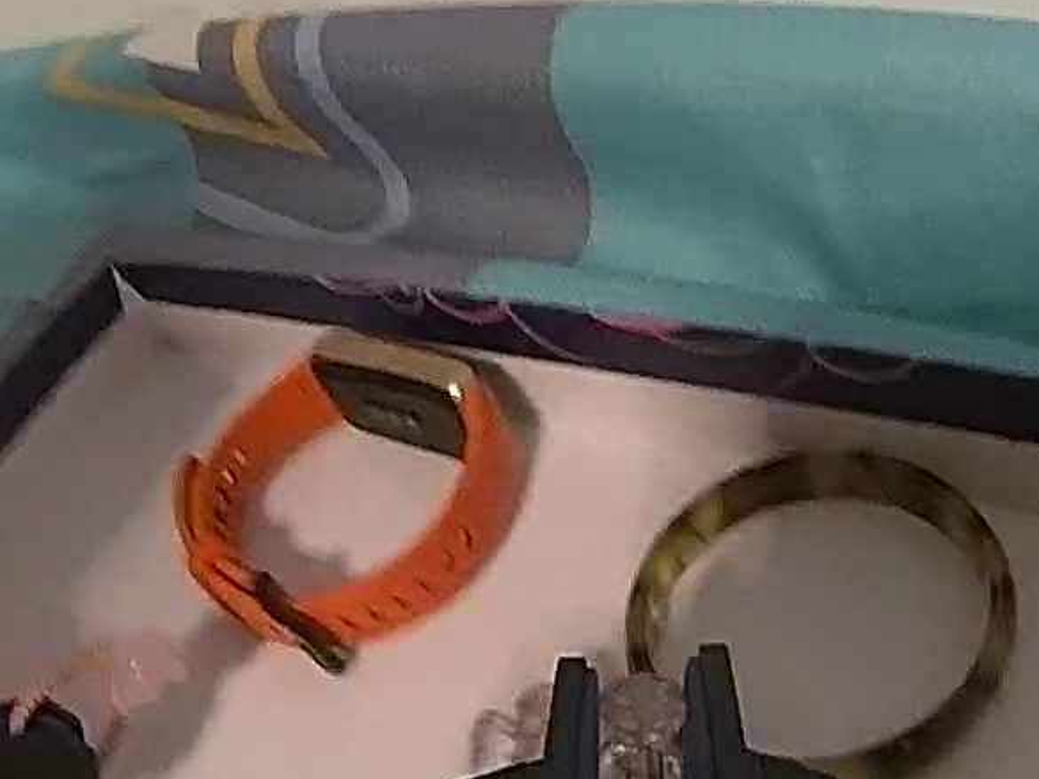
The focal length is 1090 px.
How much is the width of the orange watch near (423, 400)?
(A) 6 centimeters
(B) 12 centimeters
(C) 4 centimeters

(A)

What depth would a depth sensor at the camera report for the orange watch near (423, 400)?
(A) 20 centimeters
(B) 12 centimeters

(A)

